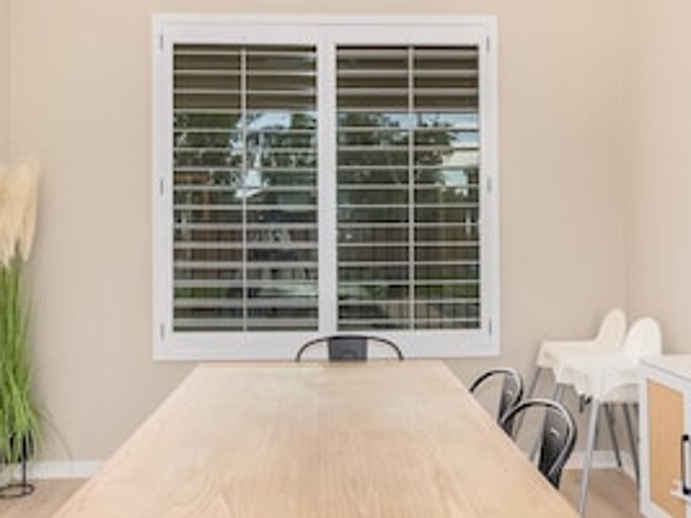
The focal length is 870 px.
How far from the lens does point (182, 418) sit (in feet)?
7.37

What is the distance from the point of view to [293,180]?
432cm

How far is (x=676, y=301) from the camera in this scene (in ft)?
12.7

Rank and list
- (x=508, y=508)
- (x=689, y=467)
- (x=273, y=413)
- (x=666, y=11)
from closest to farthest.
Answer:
(x=508, y=508) < (x=273, y=413) < (x=689, y=467) < (x=666, y=11)

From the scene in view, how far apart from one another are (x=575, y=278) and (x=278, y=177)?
1594 mm

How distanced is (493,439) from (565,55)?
9.35ft

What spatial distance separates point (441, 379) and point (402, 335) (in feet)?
5.24

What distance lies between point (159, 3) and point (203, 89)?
0.48 meters

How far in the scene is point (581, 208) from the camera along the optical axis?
441 cm

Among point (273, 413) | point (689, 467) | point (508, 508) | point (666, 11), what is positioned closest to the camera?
point (508, 508)

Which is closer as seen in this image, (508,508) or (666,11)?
(508,508)

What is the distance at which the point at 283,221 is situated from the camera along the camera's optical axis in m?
4.33

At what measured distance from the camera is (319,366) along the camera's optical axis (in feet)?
10.1

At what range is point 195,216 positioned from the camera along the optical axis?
4309 millimetres

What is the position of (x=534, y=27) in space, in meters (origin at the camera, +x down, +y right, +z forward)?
(-1.18, 0.96, 4.34)

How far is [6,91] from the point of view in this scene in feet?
13.7

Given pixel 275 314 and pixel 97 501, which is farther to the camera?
pixel 275 314

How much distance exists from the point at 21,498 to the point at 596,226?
307cm

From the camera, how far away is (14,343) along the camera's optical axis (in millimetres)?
3998

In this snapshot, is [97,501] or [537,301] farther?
[537,301]

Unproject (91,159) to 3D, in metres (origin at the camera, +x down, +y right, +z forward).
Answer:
(-0.50, -1.26, 4.27)

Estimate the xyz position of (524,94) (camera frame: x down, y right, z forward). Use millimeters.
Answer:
(-838, 906, 4357)

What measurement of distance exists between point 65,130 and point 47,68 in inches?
12.6
